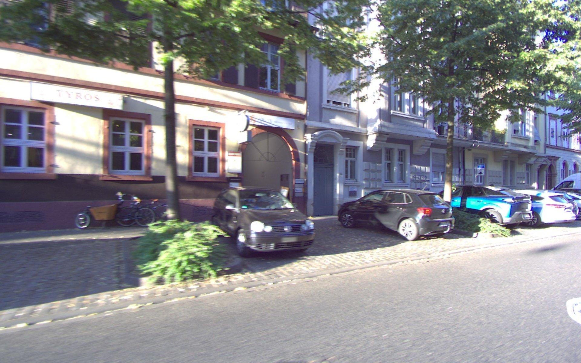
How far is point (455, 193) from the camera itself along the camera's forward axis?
40.3 ft

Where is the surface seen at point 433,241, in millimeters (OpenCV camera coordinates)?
(4000, 1568, 8465)

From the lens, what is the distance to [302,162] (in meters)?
13.8

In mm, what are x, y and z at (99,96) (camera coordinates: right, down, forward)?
(-6315, -2743, 9742)

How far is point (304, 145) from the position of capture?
13.8 m

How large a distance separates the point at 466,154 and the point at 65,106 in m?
22.2

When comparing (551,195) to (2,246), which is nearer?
(2,246)

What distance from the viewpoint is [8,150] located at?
42.3ft

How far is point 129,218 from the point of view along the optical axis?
9889mm

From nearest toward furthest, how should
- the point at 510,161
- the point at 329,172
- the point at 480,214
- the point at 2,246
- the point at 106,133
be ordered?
the point at 2,246, the point at 106,133, the point at 480,214, the point at 329,172, the point at 510,161

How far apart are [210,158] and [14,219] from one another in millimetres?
7539

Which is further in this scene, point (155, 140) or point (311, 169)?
point (311, 169)

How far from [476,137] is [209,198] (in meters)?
18.2

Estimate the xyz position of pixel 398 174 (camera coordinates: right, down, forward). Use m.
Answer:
(6.26, -0.54, 17.72)

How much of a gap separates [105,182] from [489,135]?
2454 centimetres

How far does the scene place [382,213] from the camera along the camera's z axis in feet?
31.0

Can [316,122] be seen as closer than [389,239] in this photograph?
No

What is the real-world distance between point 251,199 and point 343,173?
754cm

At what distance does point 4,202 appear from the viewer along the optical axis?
8646mm

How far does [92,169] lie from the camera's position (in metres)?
9.75

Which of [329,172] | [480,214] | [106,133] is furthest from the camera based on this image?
[329,172]

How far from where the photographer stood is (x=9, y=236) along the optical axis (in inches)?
304

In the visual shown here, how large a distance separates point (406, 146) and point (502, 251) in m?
11.0
